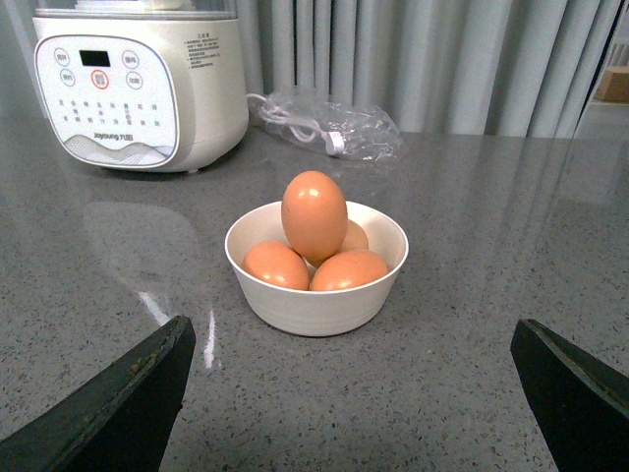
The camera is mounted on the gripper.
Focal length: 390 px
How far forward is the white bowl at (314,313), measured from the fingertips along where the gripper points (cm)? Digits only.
9.4

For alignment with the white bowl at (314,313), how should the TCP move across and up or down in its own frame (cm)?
0.8 left, 7.5 down

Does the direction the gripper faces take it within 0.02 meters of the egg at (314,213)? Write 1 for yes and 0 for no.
0

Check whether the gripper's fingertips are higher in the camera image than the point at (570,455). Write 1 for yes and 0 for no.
1

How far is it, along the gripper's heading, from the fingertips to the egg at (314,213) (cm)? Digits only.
13.6

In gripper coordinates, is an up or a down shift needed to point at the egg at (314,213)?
down

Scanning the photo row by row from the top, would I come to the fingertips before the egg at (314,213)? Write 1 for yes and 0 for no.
0

